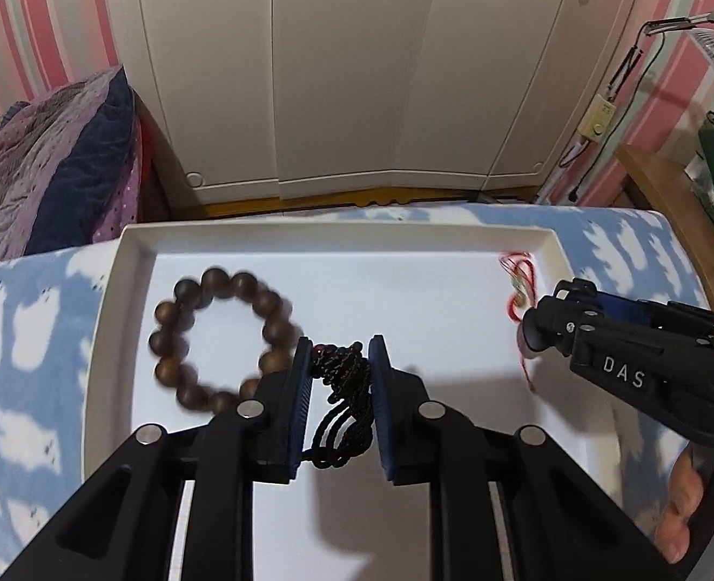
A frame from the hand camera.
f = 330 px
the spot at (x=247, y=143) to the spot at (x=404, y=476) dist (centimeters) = 101.8
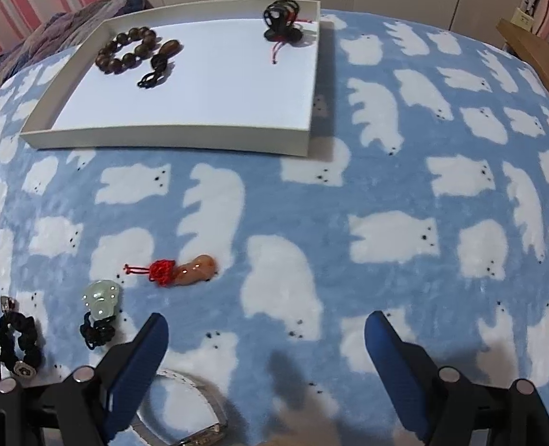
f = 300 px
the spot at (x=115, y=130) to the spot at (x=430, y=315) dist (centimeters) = 30.4
